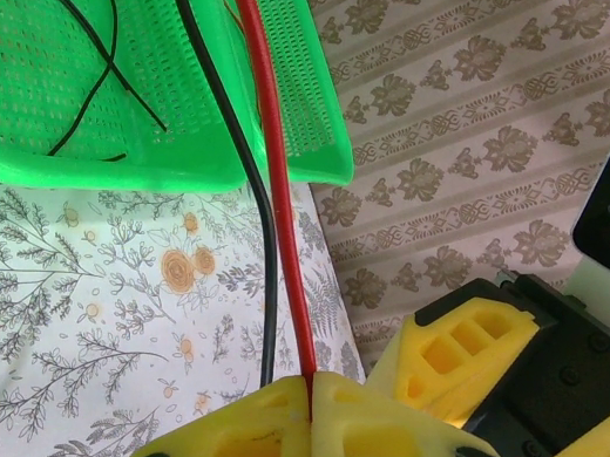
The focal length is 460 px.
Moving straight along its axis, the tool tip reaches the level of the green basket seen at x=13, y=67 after 25.8 centimetres.
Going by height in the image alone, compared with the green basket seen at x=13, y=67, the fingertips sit lower.
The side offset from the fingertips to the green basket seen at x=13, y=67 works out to 20.1 centimetres left.
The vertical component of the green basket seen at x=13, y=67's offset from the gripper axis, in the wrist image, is 3.8 centimetres up.
